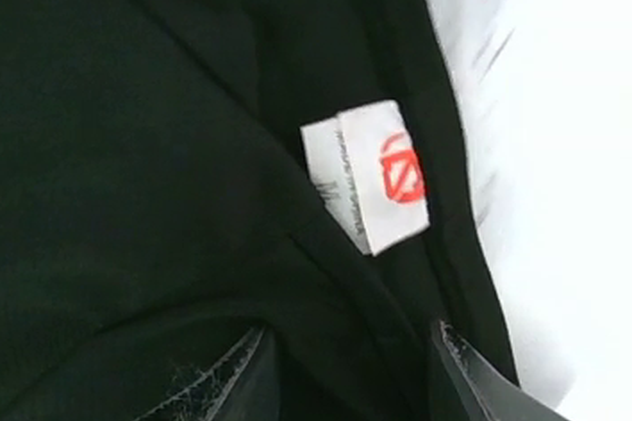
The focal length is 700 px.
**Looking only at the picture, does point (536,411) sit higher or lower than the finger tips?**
lower

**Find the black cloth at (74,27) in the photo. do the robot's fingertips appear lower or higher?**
lower

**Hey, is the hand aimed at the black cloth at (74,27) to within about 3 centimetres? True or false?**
false

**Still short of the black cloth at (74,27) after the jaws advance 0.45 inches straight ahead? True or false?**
true

